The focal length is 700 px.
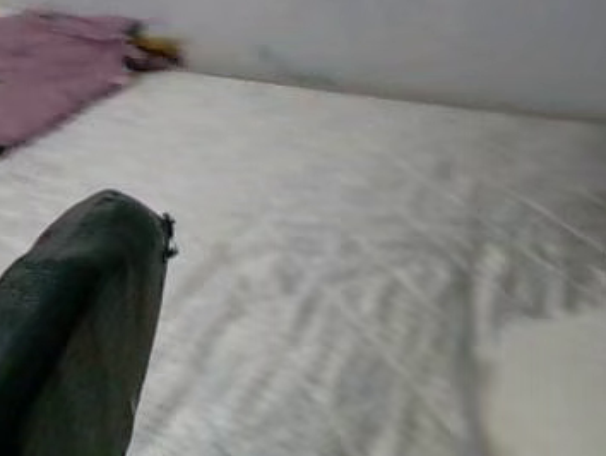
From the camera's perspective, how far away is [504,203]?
988 millimetres

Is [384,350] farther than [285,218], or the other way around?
[285,218]

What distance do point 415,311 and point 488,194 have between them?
0.312 metres

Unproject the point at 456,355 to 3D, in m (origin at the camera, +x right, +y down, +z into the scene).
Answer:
(0.157, 0.130, 0.710)

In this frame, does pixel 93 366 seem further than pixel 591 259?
No

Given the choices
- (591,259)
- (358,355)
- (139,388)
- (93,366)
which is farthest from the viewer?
(591,259)

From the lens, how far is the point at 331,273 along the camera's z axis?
0.837 m

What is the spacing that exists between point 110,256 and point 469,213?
3.008ft

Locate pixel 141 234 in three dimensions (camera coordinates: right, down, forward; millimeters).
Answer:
(-20, 1, 90)

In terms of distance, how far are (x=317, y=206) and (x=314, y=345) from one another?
0.973 feet

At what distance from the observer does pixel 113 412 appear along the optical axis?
0.272 feet

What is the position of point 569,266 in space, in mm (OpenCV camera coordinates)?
(330, 48, 850)

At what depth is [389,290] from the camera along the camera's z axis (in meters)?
0.806

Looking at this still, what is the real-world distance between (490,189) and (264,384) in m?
0.515

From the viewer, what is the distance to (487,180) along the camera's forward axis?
1.048 m

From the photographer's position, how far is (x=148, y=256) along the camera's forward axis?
0.092 m

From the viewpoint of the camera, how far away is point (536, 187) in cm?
102.4

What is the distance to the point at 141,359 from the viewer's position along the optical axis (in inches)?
3.69

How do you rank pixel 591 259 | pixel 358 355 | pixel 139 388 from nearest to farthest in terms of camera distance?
1. pixel 139 388
2. pixel 358 355
3. pixel 591 259

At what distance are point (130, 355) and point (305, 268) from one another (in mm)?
761

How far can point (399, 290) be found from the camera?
80.6 centimetres

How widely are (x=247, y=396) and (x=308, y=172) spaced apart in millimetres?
483

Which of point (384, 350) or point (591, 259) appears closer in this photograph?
point (384, 350)
